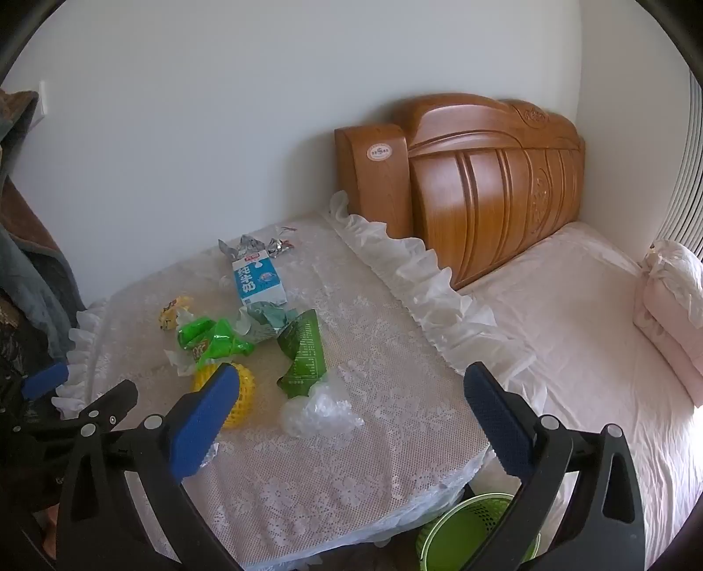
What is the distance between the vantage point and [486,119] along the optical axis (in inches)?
22.65

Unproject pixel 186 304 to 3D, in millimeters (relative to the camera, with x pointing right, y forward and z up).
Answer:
(-259, 372, -24)

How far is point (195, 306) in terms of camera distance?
0.411 meters

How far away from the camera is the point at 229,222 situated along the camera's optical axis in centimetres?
54.5

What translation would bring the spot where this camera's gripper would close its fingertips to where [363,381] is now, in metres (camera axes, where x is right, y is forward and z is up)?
(0.013, 0.170, -0.069)

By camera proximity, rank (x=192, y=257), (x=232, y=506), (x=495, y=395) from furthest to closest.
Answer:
(x=192, y=257) → (x=232, y=506) → (x=495, y=395)

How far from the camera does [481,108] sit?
0.550 metres

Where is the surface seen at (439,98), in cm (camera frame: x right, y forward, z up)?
(21.6, 51.3, 46.6)

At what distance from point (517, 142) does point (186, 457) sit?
99.9 cm

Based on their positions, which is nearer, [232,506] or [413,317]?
[232,506]

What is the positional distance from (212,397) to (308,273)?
36.6 centimetres

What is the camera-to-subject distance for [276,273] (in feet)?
1.267

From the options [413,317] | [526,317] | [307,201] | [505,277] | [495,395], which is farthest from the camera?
[505,277]

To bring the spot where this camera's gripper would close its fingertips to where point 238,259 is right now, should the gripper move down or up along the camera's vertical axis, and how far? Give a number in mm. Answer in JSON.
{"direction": "up", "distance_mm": 90}

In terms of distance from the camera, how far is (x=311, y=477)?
0.222 meters

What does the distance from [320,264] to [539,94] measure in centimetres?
114.3

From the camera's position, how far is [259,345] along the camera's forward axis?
1.135ft

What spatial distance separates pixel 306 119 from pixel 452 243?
0.465 m

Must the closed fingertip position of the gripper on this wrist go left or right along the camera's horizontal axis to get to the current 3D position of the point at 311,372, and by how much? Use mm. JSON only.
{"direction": "left", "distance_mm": 44}

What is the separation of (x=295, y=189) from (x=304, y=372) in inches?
17.05

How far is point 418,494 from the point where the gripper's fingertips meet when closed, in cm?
18.8

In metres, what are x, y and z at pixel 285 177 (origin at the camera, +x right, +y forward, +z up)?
(-0.142, 0.545, 0.244)

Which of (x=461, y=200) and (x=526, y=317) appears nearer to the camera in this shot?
(x=461, y=200)

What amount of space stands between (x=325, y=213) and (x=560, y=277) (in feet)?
3.029

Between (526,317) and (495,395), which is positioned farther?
(526,317)

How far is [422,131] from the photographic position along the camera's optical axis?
0.520 m

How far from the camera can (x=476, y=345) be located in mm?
301
